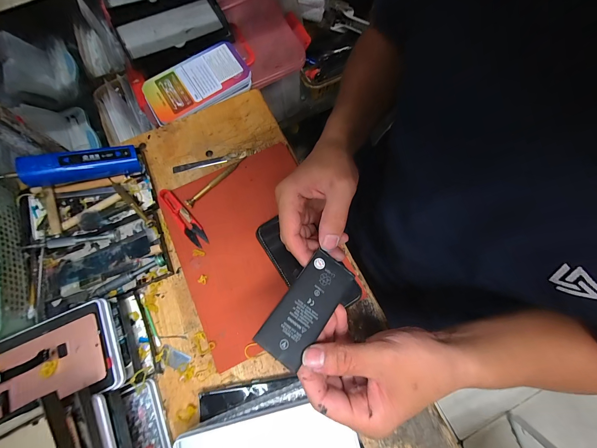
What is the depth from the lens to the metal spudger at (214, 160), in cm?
41.6
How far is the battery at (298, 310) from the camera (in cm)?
23.4
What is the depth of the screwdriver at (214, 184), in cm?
39.7
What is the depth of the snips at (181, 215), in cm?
37.7
